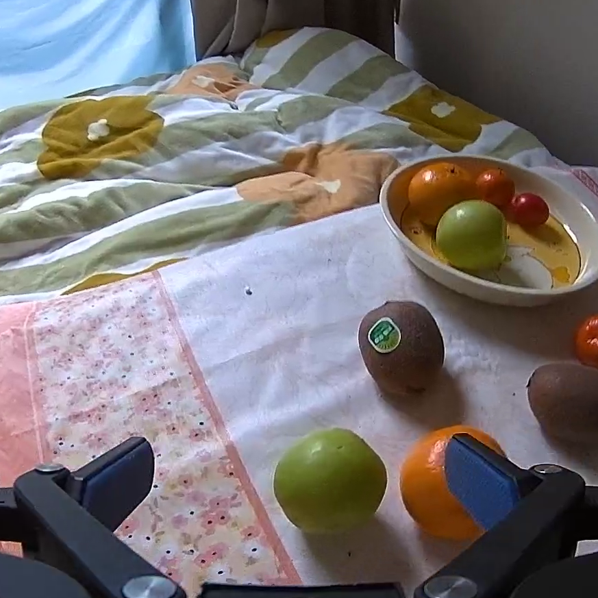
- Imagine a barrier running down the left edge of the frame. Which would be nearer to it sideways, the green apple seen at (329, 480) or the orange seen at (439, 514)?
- The green apple.
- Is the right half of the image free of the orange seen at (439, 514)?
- No.
